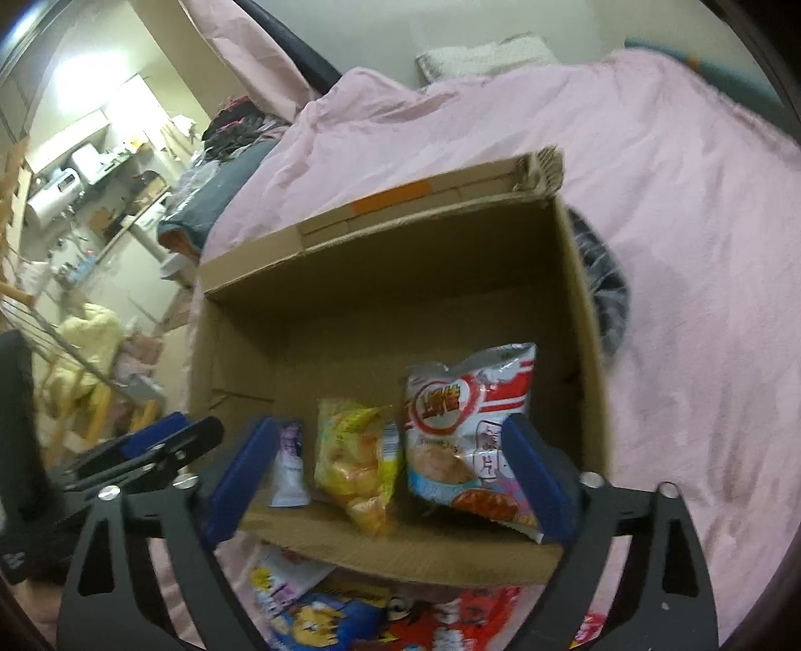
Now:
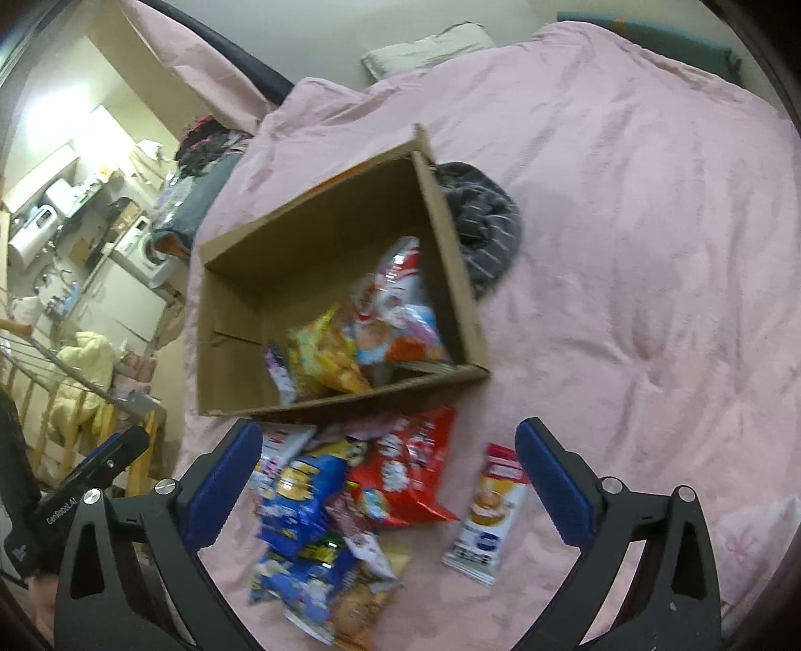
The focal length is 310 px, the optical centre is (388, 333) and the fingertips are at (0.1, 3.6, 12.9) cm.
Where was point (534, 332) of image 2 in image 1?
[635, 464]
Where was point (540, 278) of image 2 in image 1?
[647, 389]
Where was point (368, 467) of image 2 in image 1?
[415, 627]
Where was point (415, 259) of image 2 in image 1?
[527, 378]
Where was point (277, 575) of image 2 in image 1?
out of view
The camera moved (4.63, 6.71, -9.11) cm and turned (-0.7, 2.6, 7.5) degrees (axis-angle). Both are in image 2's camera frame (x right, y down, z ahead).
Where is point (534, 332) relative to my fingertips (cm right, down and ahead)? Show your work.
In image 1: (635, 464)
Lens distortion: too large to triangulate
Depth: about 24.8 cm
Right of the camera: about 12.8 cm
Down from the camera: about -0.1 cm
From the fingertips = (right, down, depth) - fingertips = (12.8, -0.1, 24.8) - (0.1, 3.6, 12.9) = (12.7, -3.7, 11.9) cm
Would the fingertips close on that exact spot? no
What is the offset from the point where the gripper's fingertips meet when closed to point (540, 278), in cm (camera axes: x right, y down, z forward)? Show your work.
In image 1: (647, 389)
Lens distortion: too large to triangulate
Depth: about 27.1 cm
Right of the camera: about 14.8 cm
Down from the camera: about -5.3 cm
From the fingertips = (right, down, depth) - fingertips = (14.8, -5.3, 27.1) - (0.1, 3.6, 12.9) = (14.7, -8.9, 14.2) cm
Would the fingertips close on that exact spot? no
